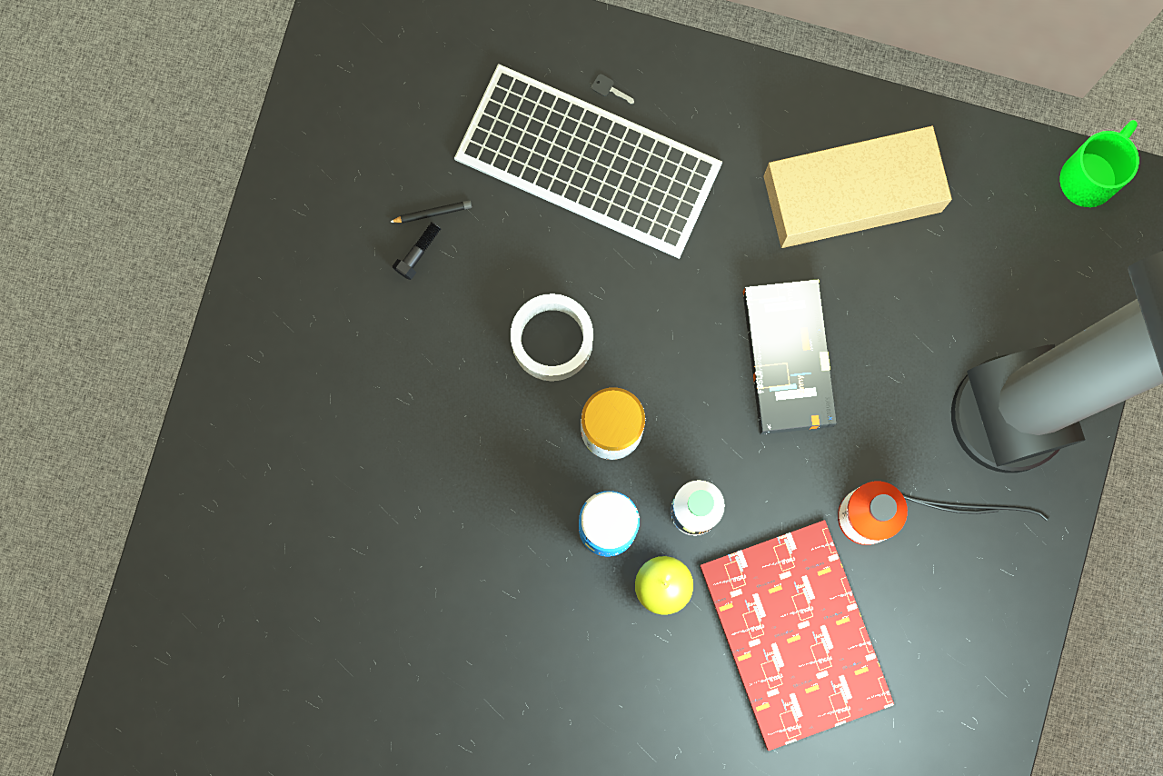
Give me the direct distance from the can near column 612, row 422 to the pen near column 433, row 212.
1.2 feet
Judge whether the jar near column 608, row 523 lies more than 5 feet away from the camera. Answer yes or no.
yes
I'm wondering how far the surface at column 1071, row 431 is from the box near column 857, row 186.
1.3 feet
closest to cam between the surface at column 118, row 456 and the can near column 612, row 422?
the can near column 612, row 422
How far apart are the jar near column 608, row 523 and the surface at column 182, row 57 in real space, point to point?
5.0 feet
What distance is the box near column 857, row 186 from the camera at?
8.1 feet
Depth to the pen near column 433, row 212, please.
8.3 feet
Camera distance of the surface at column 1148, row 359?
6.2 feet
